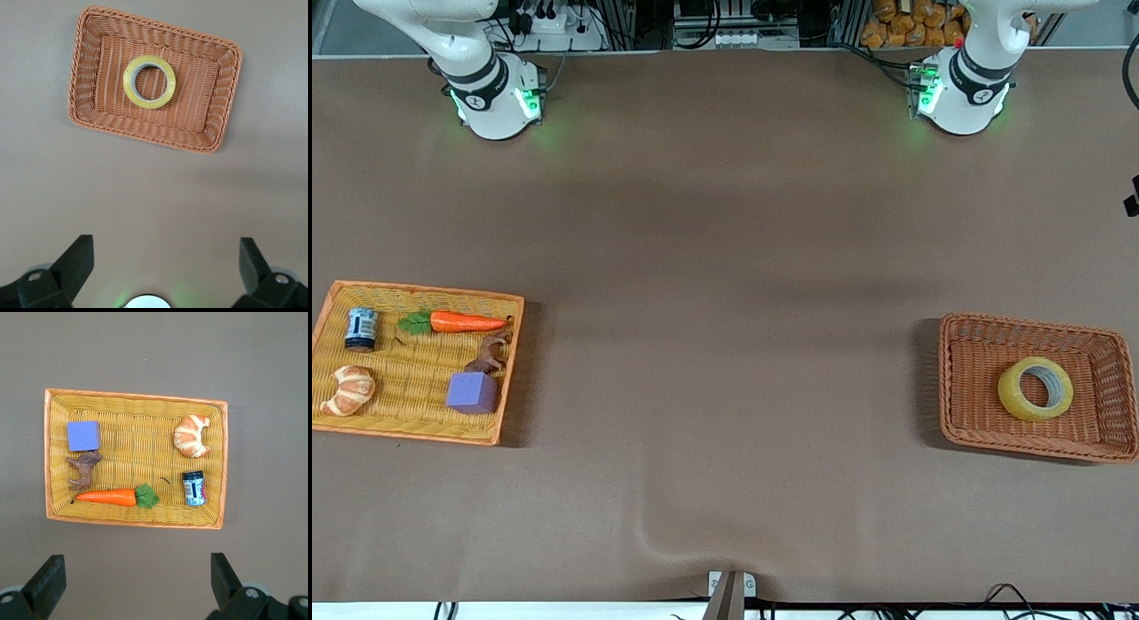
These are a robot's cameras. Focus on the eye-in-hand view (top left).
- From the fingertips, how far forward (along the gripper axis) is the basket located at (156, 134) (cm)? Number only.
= 41.6
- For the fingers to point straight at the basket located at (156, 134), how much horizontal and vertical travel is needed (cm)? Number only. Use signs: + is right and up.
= (-5.2, 7.6)
